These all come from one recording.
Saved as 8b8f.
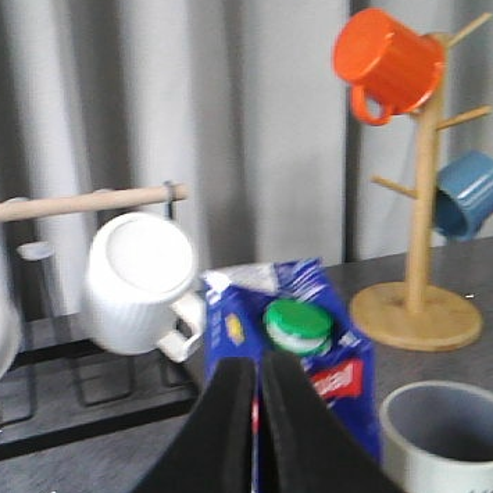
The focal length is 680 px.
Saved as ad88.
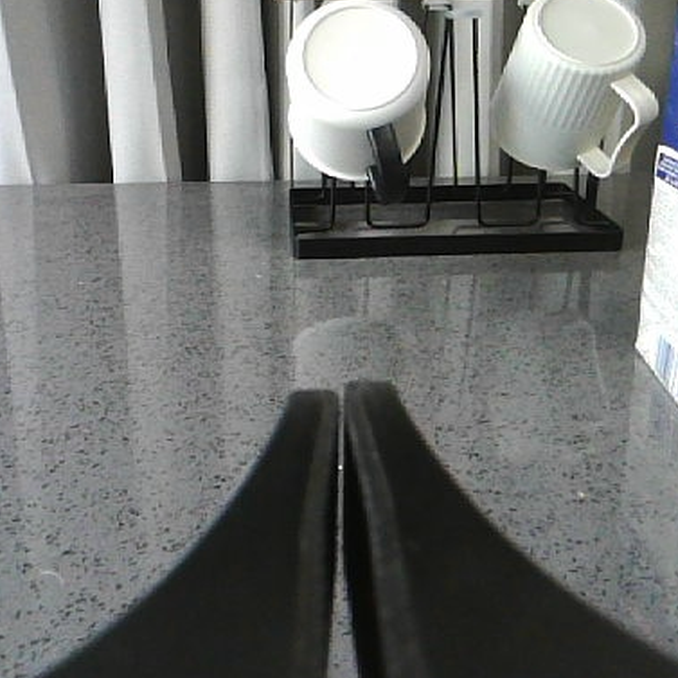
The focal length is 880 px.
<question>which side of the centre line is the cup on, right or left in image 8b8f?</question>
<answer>left</answer>
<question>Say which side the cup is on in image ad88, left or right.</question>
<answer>right</answer>
